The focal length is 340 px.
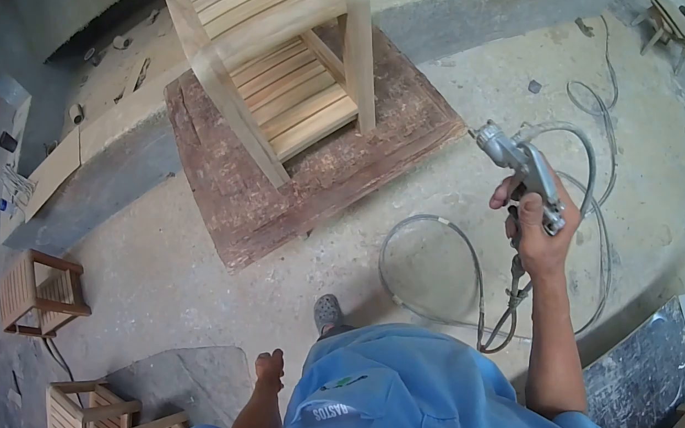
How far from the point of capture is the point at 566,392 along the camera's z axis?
295 mm

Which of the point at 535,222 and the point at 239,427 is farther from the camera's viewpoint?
the point at 239,427

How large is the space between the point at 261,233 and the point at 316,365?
1.451ft

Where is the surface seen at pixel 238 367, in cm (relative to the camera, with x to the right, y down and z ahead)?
(-48.0, 67.4, 135.1)

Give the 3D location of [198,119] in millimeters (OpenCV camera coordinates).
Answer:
(-452, -287, 955)

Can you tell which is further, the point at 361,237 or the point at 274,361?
the point at 361,237

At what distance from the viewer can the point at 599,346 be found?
1.12 meters

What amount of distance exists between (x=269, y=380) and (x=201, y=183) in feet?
1.81

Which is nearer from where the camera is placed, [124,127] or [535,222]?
[535,222]

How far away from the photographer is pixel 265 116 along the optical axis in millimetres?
768

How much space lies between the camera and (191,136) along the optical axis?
0.94 metres

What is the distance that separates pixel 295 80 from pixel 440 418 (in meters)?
0.77

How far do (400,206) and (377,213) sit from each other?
10.6 centimetres

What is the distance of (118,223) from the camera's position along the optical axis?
5.328 feet

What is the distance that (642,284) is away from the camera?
113.0 centimetres

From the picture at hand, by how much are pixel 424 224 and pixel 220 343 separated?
1.05 m

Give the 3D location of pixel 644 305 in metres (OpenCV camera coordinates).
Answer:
(1.430, 0.457, 1.101)

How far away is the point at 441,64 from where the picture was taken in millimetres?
1673

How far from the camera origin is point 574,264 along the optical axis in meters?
1.24

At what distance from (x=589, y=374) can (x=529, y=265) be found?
3.523ft

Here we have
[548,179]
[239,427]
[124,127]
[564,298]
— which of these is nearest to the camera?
[548,179]

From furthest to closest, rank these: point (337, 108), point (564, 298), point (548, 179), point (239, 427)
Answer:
point (337, 108) → point (239, 427) → point (564, 298) → point (548, 179)

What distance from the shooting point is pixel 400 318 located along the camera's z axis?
1.29 meters
